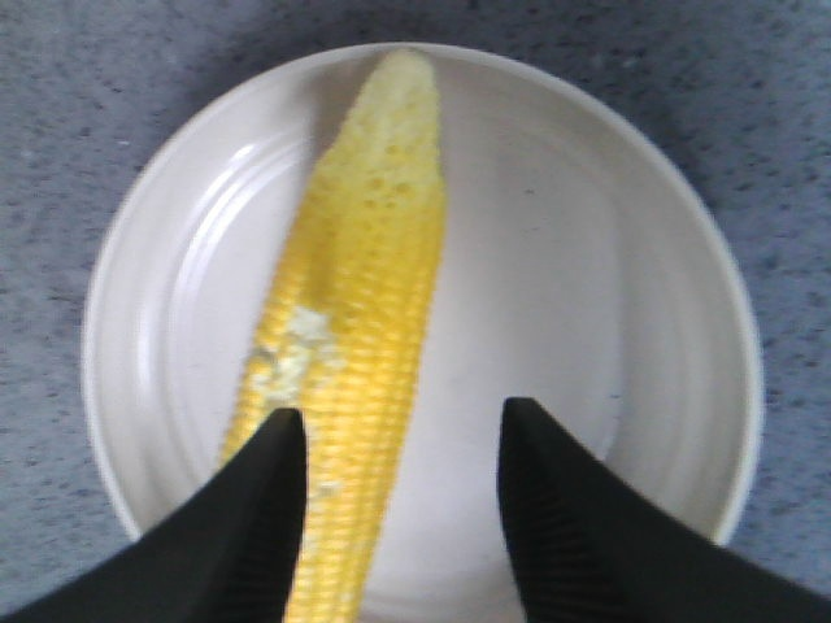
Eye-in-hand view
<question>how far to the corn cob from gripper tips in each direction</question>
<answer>1.1 cm left, then 0.1 cm up, then 4.7 cm forward.</answer>
